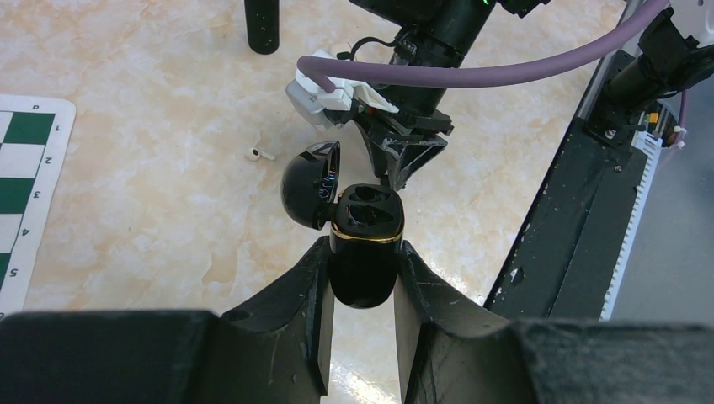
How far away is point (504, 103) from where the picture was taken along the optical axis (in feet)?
1.659

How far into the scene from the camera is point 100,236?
34.3 cm

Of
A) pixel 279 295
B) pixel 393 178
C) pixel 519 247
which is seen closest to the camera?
pixel 279 295

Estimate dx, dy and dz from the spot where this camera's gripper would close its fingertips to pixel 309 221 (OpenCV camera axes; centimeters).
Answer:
(-1.5, -1.4, -4.7)

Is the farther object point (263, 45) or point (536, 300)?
point (263, 45)

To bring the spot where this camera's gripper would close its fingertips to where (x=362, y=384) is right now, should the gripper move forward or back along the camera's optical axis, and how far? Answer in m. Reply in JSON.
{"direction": "forward", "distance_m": 0.191}

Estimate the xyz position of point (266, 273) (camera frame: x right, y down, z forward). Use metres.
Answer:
(-0.095, 0.070, 0.360)

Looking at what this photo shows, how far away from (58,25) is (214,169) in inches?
10.21

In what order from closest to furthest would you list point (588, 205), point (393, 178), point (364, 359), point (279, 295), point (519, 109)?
point (279, 295) < point (364, 359) < point (393, 178) < point (588, 205) < point (519, 109)

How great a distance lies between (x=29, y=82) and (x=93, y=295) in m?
0.250

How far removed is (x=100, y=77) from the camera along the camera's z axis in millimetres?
403

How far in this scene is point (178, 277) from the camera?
343 millimetres

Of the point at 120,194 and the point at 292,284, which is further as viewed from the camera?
the point at 120,194

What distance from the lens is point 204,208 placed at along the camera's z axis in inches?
14.65

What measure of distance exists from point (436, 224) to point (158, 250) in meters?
0.290

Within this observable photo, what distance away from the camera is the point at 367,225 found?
10.6 centimetres

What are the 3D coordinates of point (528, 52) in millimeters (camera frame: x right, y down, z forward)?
(254, -229, 555)

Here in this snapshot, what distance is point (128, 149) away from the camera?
379 millimetres

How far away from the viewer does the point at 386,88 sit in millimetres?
305

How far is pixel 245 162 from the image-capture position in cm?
39.9

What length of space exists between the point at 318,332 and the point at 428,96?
0.856ft

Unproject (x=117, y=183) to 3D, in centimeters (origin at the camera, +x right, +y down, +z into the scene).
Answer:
(-24.8, -1.9, 36.4)

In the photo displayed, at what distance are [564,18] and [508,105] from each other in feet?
0.786

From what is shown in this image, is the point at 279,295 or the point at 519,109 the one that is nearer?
the point at 279,295

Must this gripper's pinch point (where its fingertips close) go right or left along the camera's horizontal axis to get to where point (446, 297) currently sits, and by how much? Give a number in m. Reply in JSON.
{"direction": "right", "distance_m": 0.020}

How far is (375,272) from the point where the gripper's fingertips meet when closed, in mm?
41

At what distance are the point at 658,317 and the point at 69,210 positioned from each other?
0.644m
